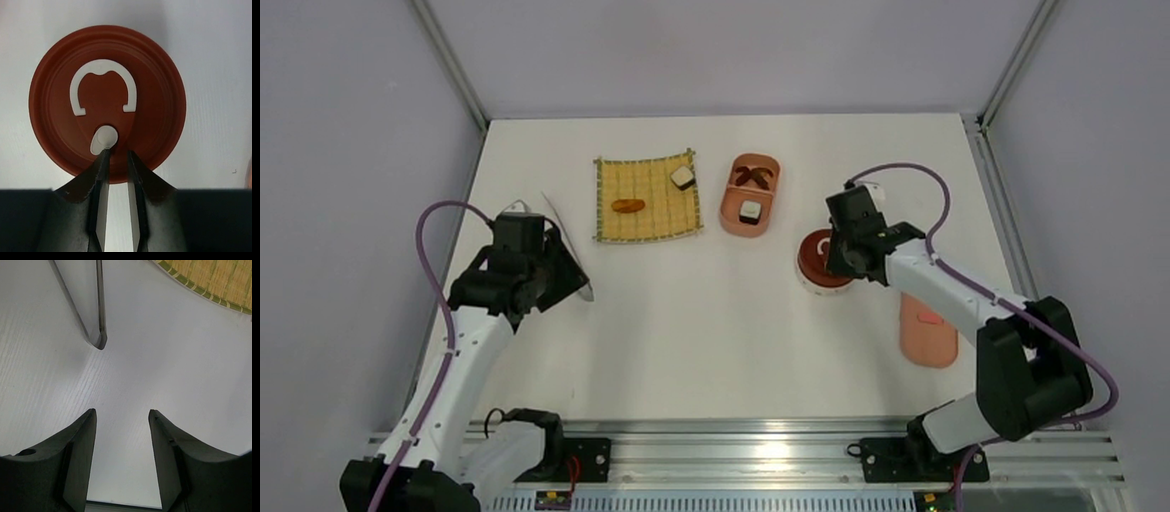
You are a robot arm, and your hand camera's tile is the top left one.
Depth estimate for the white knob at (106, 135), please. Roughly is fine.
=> about 15 cm
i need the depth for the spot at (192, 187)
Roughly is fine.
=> about 23 cm
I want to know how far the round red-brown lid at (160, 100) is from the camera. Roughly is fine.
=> about 15 cm
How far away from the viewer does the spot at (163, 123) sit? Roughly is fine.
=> about 15 cm
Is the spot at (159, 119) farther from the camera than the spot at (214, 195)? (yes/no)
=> yes
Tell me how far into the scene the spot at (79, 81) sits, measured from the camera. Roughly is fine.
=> about 15 cm
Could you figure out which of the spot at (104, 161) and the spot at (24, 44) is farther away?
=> the spot at (24, 44)
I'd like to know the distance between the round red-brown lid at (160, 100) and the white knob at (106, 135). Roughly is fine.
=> about 5 cm
